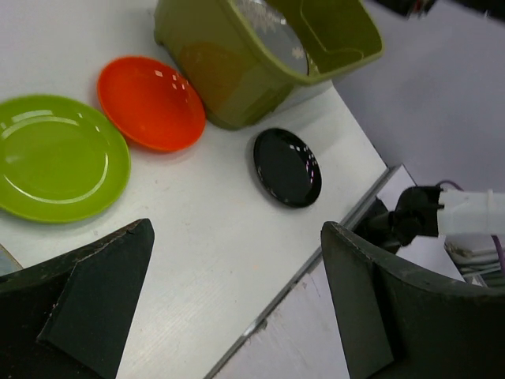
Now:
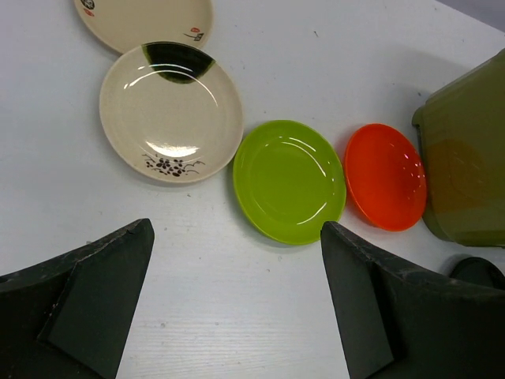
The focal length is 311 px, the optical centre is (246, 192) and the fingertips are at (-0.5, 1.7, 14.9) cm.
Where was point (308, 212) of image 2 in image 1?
[94, 175]
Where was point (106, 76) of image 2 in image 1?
out of view
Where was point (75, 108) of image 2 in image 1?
out of view
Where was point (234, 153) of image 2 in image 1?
out of view
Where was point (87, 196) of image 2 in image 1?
out of view
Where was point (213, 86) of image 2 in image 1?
out of view
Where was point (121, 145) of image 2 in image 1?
out of view
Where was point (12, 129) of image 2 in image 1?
out of view
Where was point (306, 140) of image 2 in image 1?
[49, 106]
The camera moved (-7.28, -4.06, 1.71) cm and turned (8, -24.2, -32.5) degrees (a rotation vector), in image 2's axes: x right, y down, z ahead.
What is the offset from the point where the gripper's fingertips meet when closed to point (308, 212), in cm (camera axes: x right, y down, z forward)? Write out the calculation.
Same point in image 1: (94, 175)
Lens distortion: small
With the camera's turn undone = (94, 175) rotated by (-8, 24.2, 32.5) degrees = (248, 180)
Parallax in x = 248 - 308 = -60 px
Pixels from centre = 248 - 246 = 2 px
Depth = (focal length * move right - pixels from centre * move ahead) / parallax = (311 * (-7.28) - 2 * 1.71) / (-60) = (-2264.08 - 3.42) / (-60) = -2267.5 / (-60) = 37.8 cm
Right of the camera = (x - centre x) * depth / focal length = (308 - 246) * 37.8 / 311 = 7.5 cm
Down from the camera = (y - centre y) * depth / focal length = (212 - 192) * 37.8 / 311 = 2.4 cm
From the fingertips = (right, down, depth) - fingertips = (7.5, 2.4, 37.8) - (-0.5, 1.7, 14.9) = (8.0, 0.7, 22.9) cm
Between the fingers? no
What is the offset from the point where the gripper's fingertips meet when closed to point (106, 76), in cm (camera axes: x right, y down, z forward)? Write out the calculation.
Same point in image 1: out of view, so can't triangulate
Depth: about 30.1 cm
Right of the camera: about -13.8 cm
Down from the camera: about -11.4 cm
From the fingertips = (right, down, depth) - fingertips = (-13.8, -11.4, 30.1) - (-0.5, 1.7, 14.9) = (-13.3, -13.1, 15.2) cm
Between the fingers? no
